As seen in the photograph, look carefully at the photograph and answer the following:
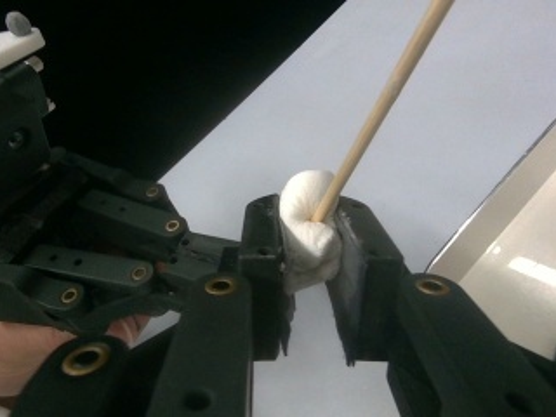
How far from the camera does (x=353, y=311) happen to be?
8.1 cm

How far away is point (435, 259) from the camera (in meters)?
0.18

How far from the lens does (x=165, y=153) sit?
3.140ft

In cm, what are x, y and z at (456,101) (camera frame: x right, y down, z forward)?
(12.1, -7.3, 26.0)

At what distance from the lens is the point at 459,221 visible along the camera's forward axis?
0.20 metres

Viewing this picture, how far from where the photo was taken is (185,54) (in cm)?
86.2

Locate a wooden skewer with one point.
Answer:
(381,98)

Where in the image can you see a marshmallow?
(308,228)

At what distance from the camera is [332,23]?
17.61 inches

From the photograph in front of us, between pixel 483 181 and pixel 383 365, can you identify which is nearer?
pixel 383 365

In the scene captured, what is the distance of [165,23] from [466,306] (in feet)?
2.98

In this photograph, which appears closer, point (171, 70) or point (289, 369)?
point (289, 369)

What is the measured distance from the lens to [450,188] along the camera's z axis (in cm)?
22.0

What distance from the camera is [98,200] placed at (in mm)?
142

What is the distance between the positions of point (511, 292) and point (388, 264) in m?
0.13

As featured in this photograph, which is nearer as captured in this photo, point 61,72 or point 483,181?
point 483,181

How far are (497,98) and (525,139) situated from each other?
0.04m

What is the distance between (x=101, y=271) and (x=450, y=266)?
15.1 centimetres

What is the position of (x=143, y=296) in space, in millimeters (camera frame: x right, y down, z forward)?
(-43, 28, 118)
